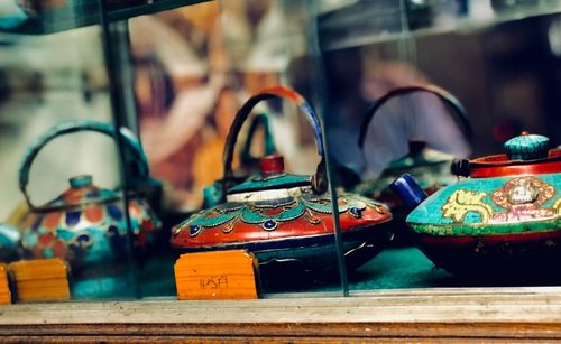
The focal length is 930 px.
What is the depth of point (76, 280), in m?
0.68
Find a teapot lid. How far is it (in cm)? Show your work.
Location: (270, 178)
Opposite edges: (228, 191), (309, 176)
Span in pixels = √((309 − 228)² + (191 − 176)²) = 82 px
Physical span ≈ 6.0 cm
Distance from the camera = focal length × physical span / span in pixels = 930 × 6.0 / 82 = 68.0 cm
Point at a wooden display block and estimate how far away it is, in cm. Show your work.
Location: (217, 276)
Opposite edges: (175, 277), (254, 273)
Span in pixels = √((254 − 175)² + (277 − 273)²) = 79 px
Physical span ≈ 5.2 cm
Distance from the camera = focal length × physical span / span in pixels = 930 × 5.2 / 79 = 61.2 cm
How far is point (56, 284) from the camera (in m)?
0.67
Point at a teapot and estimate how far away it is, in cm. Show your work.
Location: (285, 210)
Opposite edges: (173, 228), (388, 230)
Span in pixels = √((388 − 173)² + (230 − 228)²) = 215 px
Physical span ≈ 14.9 cm
Distance from the camera = focal length × physical span / span in pixels = 930 × 14.9 / 215 = 64.5 cm
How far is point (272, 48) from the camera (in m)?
0.95
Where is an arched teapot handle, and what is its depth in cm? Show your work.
Location: (86, 126)
Opposite edges: (24, 155), (141, 149)
Span in pixels = √((141 − 24)² + (155 − 149)²) = 117 px
Physical span ≈ 10.1 cm
Distance from the camera = focal length × physical span / span in pixels = 930 × 10.1 / 117 = 80.3 cm
